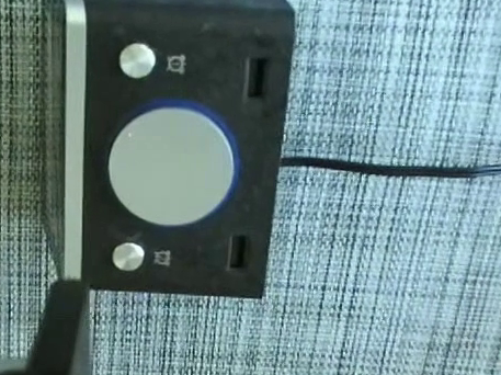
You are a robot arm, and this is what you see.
Q1. I'm about to grab the pale round button. How wide is it? No need to be exact.
A1. The real-world width of the pale round button is close to 4 cm.

Q2. Please compute the straight-line distance between the pale round button at (173, 165) and the metallic strip at (75, 122). No need to be exact.
A2. The pale round button and the metallic strip sit about 4 cm from each other.

